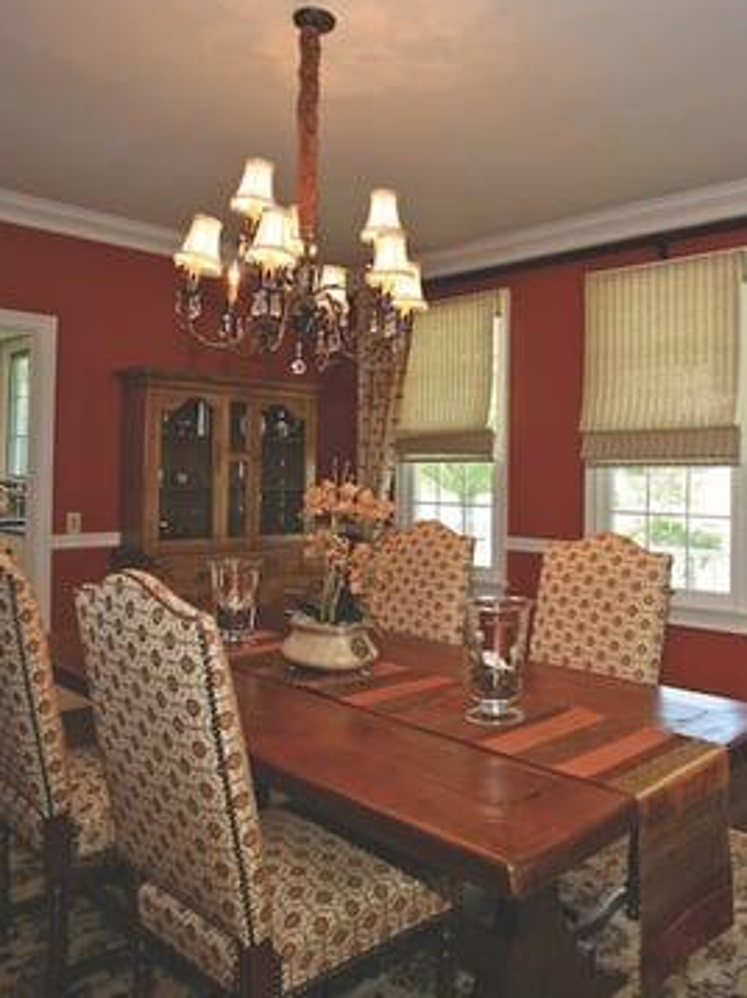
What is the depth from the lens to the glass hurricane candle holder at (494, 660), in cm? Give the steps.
Edge pixels: (502, 595), (490, 724)
Actual size parallel to the image plane: about 29.4 cm
Size in pixels = sqrt((502 - 490)^2 + (724 - 595)^2) = 130 px
Focal length: about 820 px
Distance = focal length * actual size / size in pixels = 820 * 29.4 / 130 = 185.4 cm
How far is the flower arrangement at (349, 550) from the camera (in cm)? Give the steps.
Edge pixels: (347, 479), (347, 623)
Actual size parallel to the image plane: about 38.3 cm
Size in pixels = 623 - 479 = 144 px
Distance = focal length * actual size / size in pixels = 820 * 38.3 / 144 = 218.1 cm
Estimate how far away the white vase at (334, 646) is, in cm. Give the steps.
Edge pixels: (282, 640), (377, 653)
Actual size parallel to the image plane: about 25.8 cm
Size in pixels = sqrt((377 - 282)^2 + (653 - 640)^2) = 96 px
Distance = focal length * actual size / size in pixels = 820 * 25.8 / 96 = 220.4 cm
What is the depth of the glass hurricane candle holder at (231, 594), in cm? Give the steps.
Edge pixels: (234, 557), (234, 642)
Actual size parallel to the image plane: about 27.0 cm
Size in pixels = 642 - 557 = 85 px
Distance = focal length * actual size / size in pixels = 820 * 27.0 / 85 = 260.5 cm
